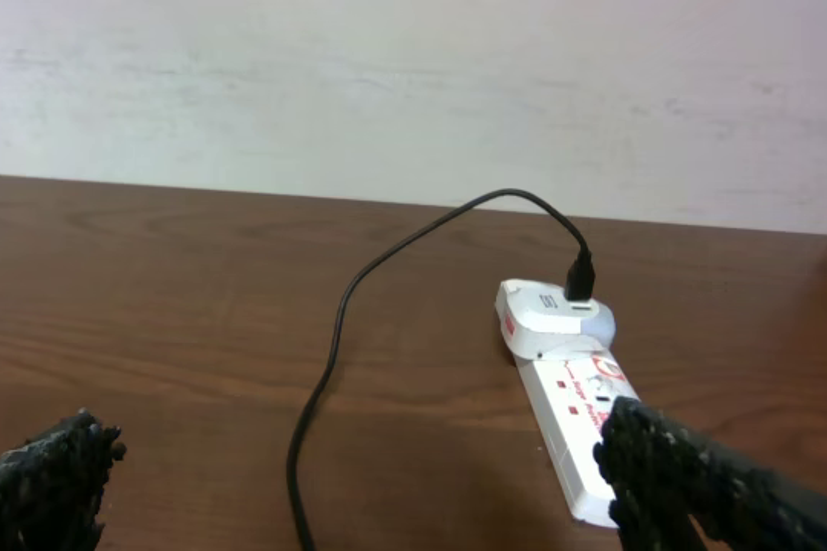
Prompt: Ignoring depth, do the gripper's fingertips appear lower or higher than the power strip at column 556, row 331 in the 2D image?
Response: Lower.

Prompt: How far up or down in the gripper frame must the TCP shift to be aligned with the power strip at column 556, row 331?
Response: 9.6 cm down.

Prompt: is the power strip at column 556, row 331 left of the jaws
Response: No.

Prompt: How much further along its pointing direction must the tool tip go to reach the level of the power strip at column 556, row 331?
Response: 20.4 cm.

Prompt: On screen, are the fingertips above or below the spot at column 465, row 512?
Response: Above.

